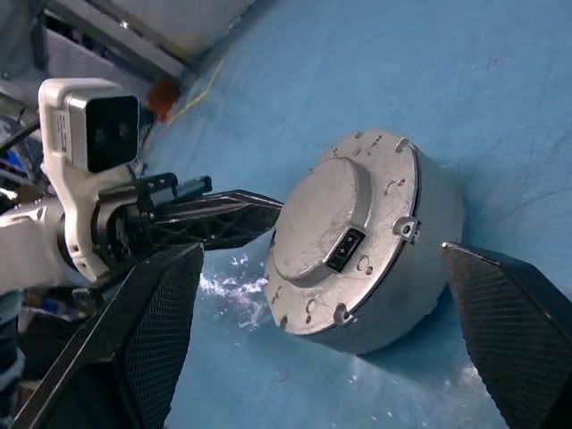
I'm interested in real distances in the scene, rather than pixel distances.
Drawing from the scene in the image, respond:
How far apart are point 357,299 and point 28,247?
0.695ft

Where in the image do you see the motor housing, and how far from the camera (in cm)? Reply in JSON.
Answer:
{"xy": [420, 267], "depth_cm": 11.9}

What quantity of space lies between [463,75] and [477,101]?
0.023 meters

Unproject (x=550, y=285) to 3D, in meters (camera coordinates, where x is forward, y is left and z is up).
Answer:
(0.072, -0.055, -0.015)

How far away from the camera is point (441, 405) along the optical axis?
122mm

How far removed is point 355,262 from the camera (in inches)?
4.94

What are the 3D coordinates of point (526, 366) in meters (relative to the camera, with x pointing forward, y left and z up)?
(0.066, -0.046, -0.029)

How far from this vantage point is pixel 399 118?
0.681ft

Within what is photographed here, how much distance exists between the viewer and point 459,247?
0.307 feet

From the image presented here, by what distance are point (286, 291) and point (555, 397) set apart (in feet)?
0.331

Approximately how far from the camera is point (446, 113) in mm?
181

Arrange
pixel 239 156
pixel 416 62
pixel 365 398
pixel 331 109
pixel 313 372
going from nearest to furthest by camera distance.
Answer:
pixel 365 398
pixel 313 372
pixel 416 62
pixel 331 109
pixel 239 156

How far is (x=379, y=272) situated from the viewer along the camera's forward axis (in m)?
0.115

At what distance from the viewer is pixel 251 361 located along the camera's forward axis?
0.714 feet

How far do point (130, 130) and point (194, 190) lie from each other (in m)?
0.053

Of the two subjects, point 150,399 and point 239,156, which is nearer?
point 150,399

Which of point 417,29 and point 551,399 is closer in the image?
point 551,399

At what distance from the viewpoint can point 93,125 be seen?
0.185 m
